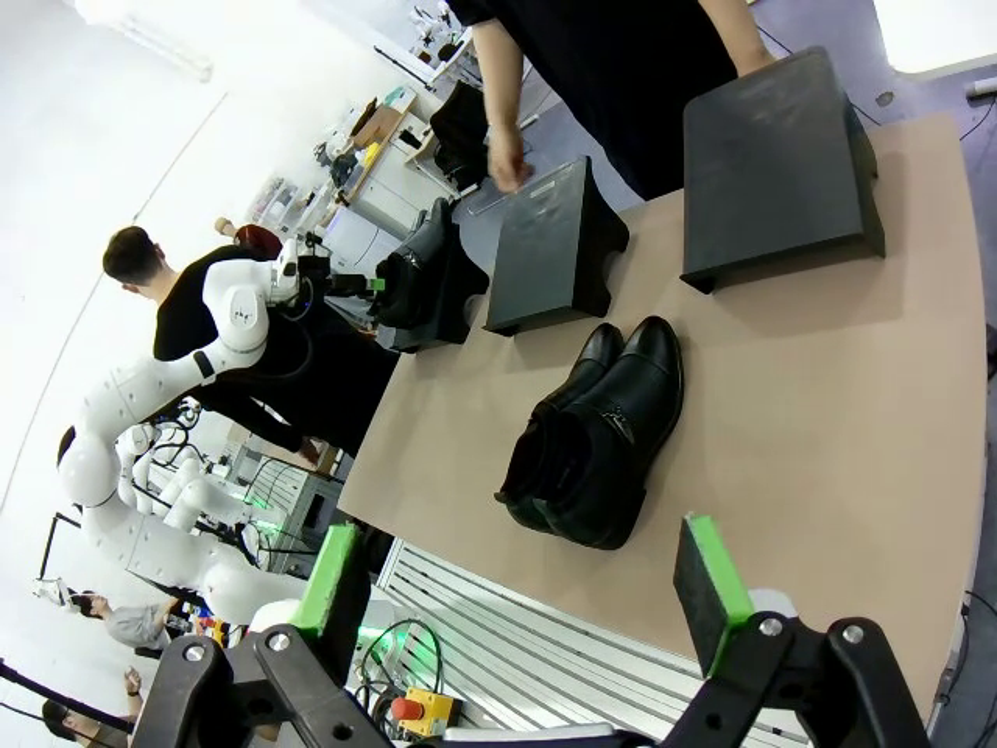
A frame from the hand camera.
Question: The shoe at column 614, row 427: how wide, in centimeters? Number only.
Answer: 10.9

